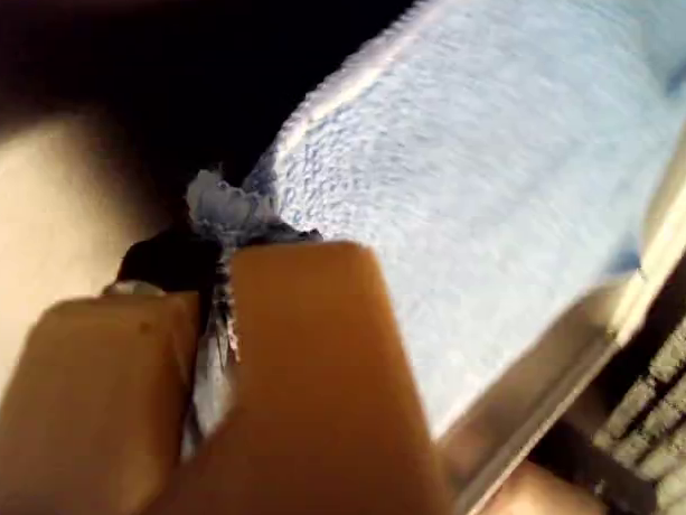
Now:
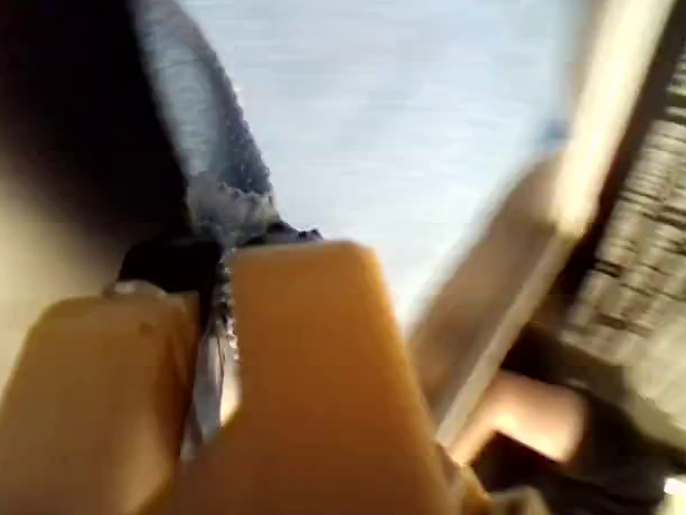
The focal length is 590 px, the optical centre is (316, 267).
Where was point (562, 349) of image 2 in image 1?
[590, 452]
